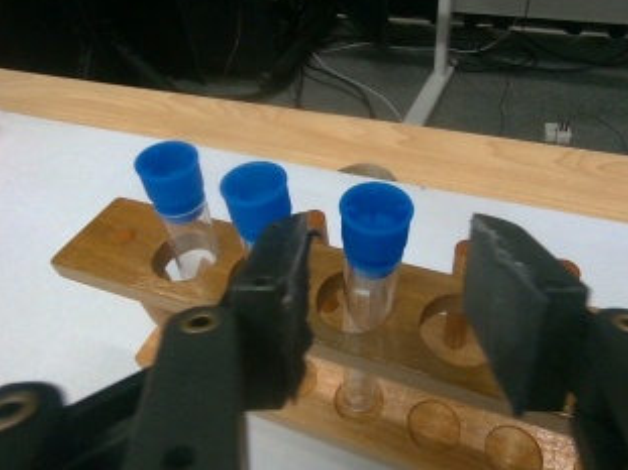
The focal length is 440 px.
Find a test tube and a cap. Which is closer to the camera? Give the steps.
Test tube: at (168, 160), depth ≈ 11.8 cm
Cap: at (376, 206), depth ≈ 8.7 cm
Comparison: 8.7 < 11.8
Answer: cap
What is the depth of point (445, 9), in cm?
142.5
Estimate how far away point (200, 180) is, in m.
0.120
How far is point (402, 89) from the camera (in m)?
1.618
